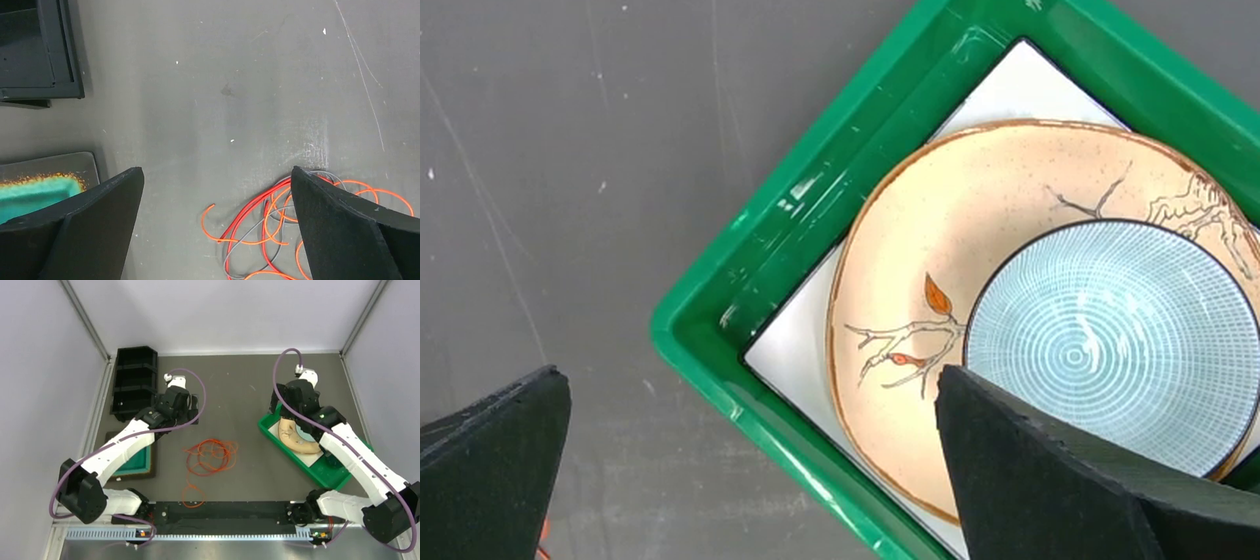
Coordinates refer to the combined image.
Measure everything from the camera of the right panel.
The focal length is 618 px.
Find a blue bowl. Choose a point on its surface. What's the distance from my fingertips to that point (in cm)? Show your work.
Where the fingertips would meet: at (751, 378), depth ≈ 14.9 cm
Blue bowl: at (1113, 340), depth ≈ 25.5 cm
Forward = object depth − fingertip depth = 25.5 − 14.9 = 10.6 cm
Right of the fingertips ≈ 14.8 cm
Down from the fingertips ≈ -0.1 cm
Distance = √(forward² + right² + down²) = √(10.6² + 14.8² + (-0.1)²) = 18.2 cm
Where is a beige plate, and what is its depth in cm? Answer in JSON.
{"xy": [971, 260], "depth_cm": 30.3}
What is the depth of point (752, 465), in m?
0.343
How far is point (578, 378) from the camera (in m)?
0.360
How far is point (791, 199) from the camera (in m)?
0.293
